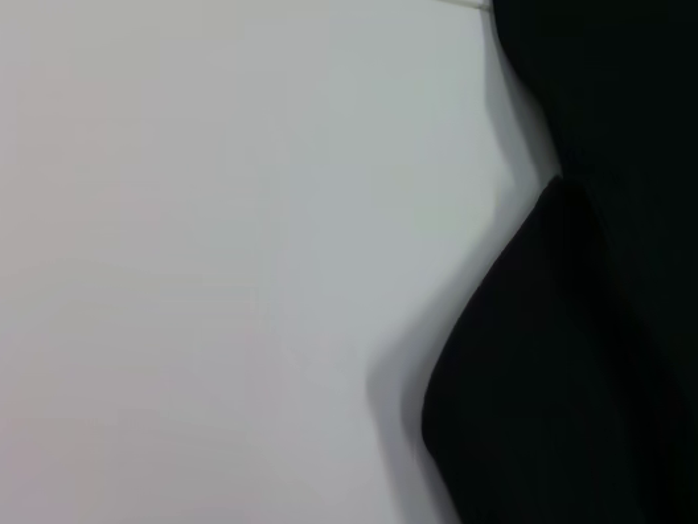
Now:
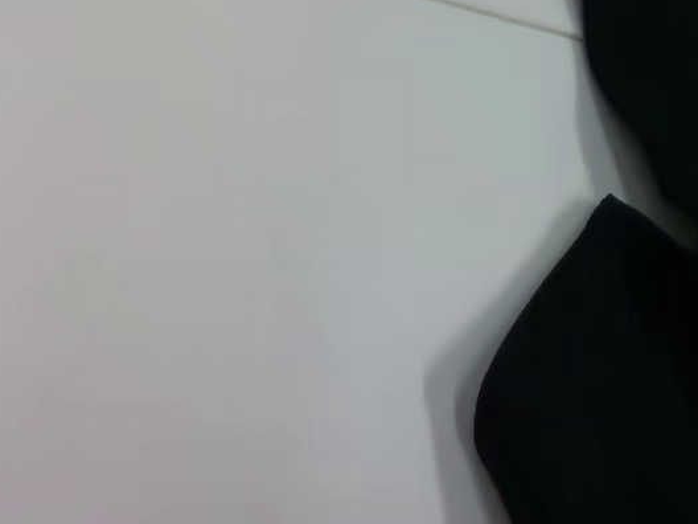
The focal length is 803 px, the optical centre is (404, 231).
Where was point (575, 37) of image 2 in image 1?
[484, 7]
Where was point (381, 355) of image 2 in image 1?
[275, 358]
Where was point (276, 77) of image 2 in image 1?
[161, 67]
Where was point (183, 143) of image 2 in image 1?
[56, 145]
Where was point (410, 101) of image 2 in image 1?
[307, 85]
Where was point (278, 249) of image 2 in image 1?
[162, 253]
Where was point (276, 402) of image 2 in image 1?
[160, 417]
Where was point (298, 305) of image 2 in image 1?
[184, 311]
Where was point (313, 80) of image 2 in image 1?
[202, 68]
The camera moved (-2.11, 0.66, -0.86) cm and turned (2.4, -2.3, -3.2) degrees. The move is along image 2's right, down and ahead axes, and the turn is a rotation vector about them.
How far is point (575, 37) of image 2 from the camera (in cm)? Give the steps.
Match in image 1: (484, 7)
Lens distortion: small
Without the rotation = (484, 7) rotated by (-2.4, 2.3, 3.2) degrees = (527, 47)
Parallax in x = 527 − 575 = -48 px
Pixels from centre = 527 − 404 = 123 px
Depth = (focal length × move right − pixels from centre × move ahead) ÷ parallax = (803 × (-2.11) − 123 × (-0.86)) ÷ (-48) = (-1694.33 − (-105.78)) ÷ (-48) = -1588.55 ÷ (-48) = 33.1 cm
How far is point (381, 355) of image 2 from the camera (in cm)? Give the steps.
Match in image 1: (275, 358)
Lens distortion: small
Without the rotation = (275, 358) rotated by (-2.4, 2.3, 3.2) degrees = (299, 385)
Parallax in x = 299 − 381 = -82 px
Pixels from centre = 299 − 404 = -105 px
Depth = (focal length × move right − pixels from centre × move ahead) ÷ parallax = (803 × (-2.11) − (-105) × (-0.86)) ÷ (-82) = (-1694.33 − 90.3) ÷ (-82) = -1784.63 ÷ (-82) = 21.8 cm
